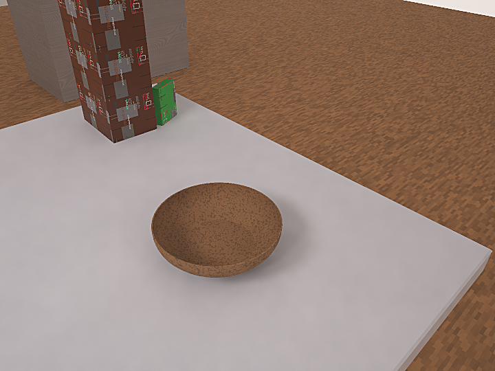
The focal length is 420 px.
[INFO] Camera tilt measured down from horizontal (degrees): 35
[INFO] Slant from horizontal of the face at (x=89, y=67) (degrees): 90
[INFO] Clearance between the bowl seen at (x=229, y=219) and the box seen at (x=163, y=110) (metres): 0.193
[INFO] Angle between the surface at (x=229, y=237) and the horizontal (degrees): 0
